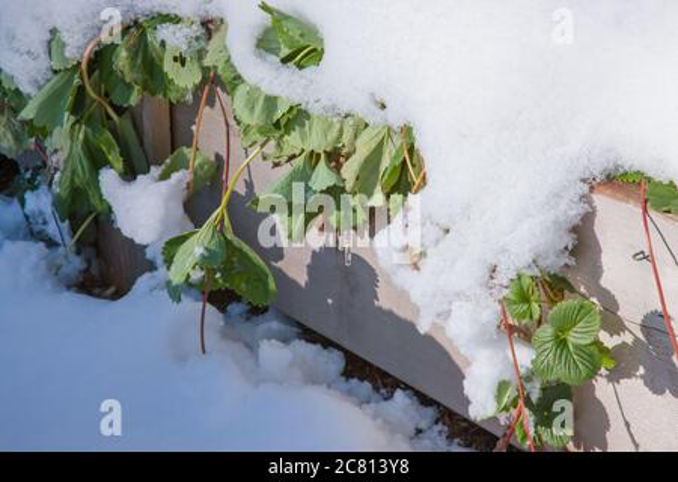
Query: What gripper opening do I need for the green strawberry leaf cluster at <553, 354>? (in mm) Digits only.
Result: 83
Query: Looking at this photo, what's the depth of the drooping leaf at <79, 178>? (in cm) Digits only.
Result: 125.0
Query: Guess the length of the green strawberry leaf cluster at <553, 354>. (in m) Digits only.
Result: 0.123
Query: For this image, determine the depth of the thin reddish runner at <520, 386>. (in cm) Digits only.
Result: 98.3
